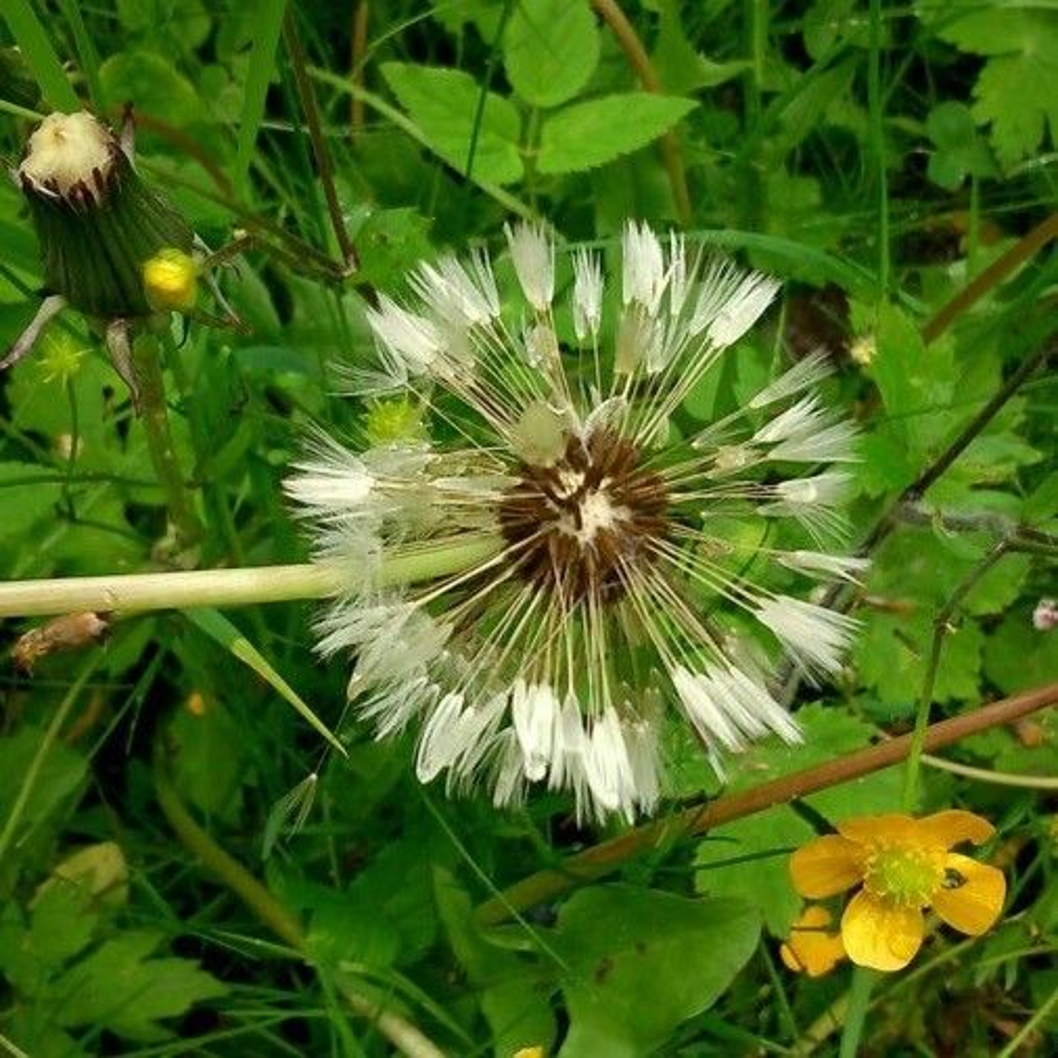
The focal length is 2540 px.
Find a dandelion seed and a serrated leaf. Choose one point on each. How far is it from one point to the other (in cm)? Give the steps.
Dandelion seed: at (576, 525), depth ~ 22.2 cm
Serrated leaf: at (130, 987), depth ~ 27.1 cm
Difference across the image ~ 6.8 cm
Depth difference = 27.1 - 22.2 = 4.9 cm
Distance = sqrt(difference across the image**2 + depth difference**2) = sqrt(6.8**2 + 4.9**2) = 8.4 cm
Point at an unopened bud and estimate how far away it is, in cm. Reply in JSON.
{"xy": [95, 216], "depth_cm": 21.1}
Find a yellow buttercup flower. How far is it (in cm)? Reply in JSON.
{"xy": [902, 881], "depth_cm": 24.0}
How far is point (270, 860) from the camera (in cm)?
27.1
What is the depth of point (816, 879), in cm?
24.3
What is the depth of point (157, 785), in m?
0.284
